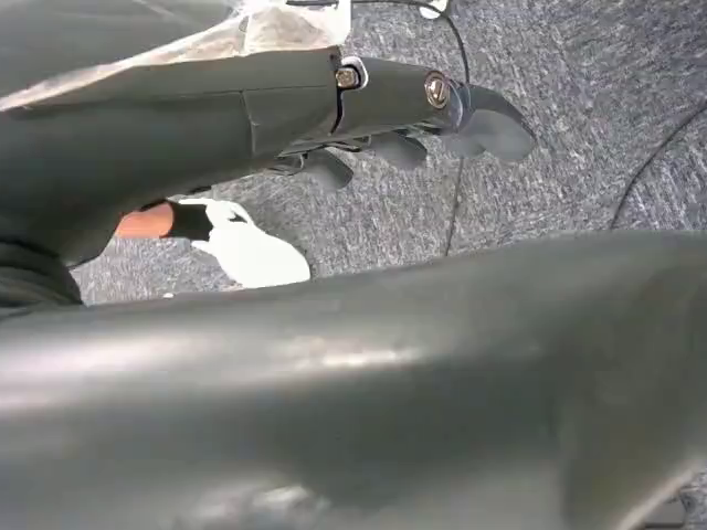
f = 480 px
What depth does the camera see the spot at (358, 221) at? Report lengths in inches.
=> 30.4 inches
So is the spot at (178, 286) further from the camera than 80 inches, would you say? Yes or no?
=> no
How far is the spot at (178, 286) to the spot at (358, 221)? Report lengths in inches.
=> 18.2 inches
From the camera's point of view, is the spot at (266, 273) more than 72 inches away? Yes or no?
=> no
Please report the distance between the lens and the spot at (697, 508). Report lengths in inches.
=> 18.4 inches
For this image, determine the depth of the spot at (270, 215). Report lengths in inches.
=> 34.9 inches
